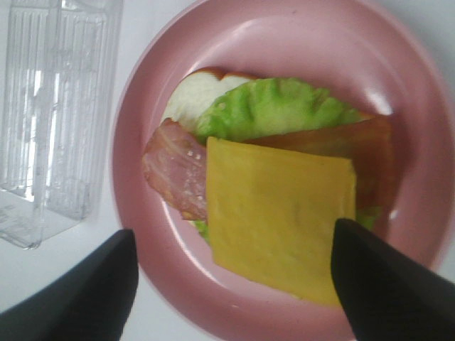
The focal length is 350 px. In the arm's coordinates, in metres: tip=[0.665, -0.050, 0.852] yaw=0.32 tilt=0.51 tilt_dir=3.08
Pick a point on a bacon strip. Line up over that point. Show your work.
Bacon strip: at (174, 158)
Spot straight below the gripper: (281, 202)
Offset right in the image ~ -0.075 m
Offset up in the image ~ 0.012 m
Image right, in the arm's axes = (cos(yaw), sin(yaw)) = (cos(0.32), sin(0.32)) = (0.949, 0.315)
Image up, in the arm's axes = (-sin(yaw), cos(yaw)) = (-0.315, 0.949)
Move = offset right * image right + offset up * image up = -0.075 * (0.949, 0.315) + 0.012 * (-0.315, 0.949) = (-0.075, -0.012) m
New position = tip + move = (0.665, -0.050) + (-0.075, -0.012) = (0.590, -0.062) m
Length of the move = sqrt((-0.075)**2 + (-0.012)**2) = 0.076 m
Lined up before moving (within 0.02 m)? 0.076 >= 0.02, so no
